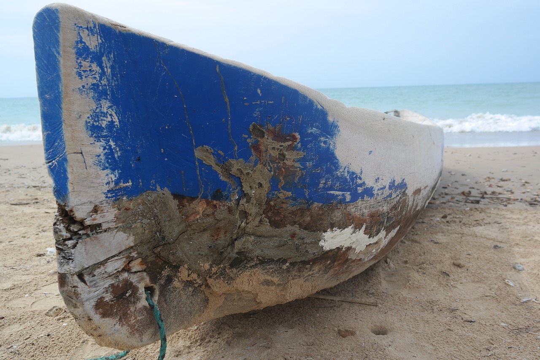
### depth check: the point at (465, 288) beyond the point at (333, 181)?
Yes.

### Give me the depth of the boat. (in cm) Digits only.
146

### Give me the range from the camera to the point at (284, 275). (in cm) Digits only.
166

### Where along the depth axis is the point at (180, 205), counting from the camera? (in cm) Digits only.
146

### what's the real distance the point at (465, 288) to the boat near (208, 179)
(in cm) Digits only.
144

